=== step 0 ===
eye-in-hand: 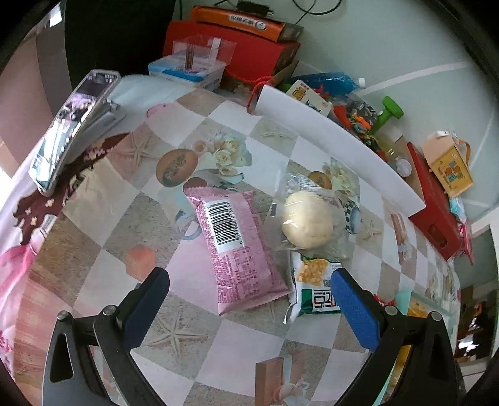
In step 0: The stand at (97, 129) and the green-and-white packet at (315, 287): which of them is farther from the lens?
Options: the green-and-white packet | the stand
the stand
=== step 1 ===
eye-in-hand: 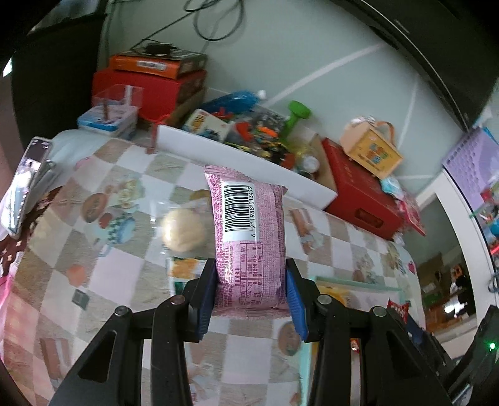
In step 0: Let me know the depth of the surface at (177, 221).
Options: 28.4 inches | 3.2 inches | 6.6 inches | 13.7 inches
6.6 inches
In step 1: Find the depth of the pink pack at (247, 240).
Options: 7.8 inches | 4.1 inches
4.1 inches
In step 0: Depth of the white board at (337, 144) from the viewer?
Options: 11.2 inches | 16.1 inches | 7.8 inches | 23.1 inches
11.2 inches
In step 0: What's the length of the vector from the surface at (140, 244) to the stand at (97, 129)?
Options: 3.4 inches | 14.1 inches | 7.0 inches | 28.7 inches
7.0 inches
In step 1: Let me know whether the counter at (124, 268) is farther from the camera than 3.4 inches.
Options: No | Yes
Yes
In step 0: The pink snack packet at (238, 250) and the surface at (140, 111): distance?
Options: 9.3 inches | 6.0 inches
9.3 inches
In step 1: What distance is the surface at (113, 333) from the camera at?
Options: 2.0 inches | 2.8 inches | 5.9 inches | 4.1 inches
2.0 inches
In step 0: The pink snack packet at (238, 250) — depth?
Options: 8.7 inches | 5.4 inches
5.4 inches
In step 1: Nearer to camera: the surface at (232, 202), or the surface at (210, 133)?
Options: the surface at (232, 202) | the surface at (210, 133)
the surface at (232, 202)
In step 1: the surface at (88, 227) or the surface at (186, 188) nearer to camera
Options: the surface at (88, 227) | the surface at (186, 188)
the surface at (88, 227)
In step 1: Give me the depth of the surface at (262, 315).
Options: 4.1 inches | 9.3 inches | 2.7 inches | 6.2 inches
4.1 inches
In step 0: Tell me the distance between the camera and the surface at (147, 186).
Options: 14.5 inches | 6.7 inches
6.7 inches
